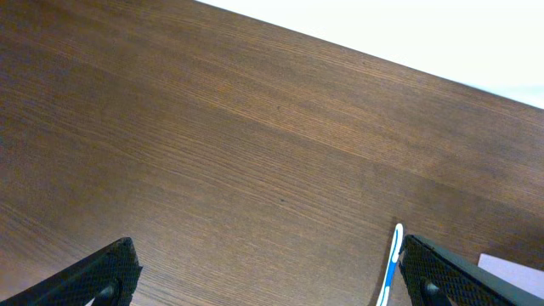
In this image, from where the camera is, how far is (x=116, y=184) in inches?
14.71

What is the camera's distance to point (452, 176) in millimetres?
375

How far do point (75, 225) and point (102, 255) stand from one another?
366 mm

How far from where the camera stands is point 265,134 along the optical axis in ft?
1.26

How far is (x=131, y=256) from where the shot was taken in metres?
0.09

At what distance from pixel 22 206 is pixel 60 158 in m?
0.08

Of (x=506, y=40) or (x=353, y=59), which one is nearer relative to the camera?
(x=506, y=40)

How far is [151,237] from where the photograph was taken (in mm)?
363

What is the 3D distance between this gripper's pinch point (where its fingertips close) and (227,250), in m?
0.29

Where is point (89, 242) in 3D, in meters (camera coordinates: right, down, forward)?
(-0.243, 0.118, 0.362)

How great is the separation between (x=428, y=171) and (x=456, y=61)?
6.06 inches

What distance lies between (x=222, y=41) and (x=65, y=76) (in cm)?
23.4

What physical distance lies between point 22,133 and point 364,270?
1.656ft

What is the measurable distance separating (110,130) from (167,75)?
4.41 inches

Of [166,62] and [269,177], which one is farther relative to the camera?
[166,62]

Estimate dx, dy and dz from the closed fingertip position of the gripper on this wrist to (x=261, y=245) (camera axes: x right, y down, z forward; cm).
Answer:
(-1.5, 8.6, 26.7)

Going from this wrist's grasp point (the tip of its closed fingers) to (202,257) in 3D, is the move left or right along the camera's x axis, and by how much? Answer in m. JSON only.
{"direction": "left", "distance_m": 0.092}

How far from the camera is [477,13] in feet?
0.97

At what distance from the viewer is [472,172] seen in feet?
1.23

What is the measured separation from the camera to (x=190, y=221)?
366mm

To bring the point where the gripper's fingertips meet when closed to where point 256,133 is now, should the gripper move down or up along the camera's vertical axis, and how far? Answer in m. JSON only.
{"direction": "up", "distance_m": 0.061}

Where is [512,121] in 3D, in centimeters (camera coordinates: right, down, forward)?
(33.9, -4.5, 38.7)

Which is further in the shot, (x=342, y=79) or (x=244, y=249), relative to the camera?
(x=342, y=79)

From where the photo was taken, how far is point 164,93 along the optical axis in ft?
1.29

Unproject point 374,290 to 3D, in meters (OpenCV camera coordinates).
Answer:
(0.130, 0.176, 0.354)
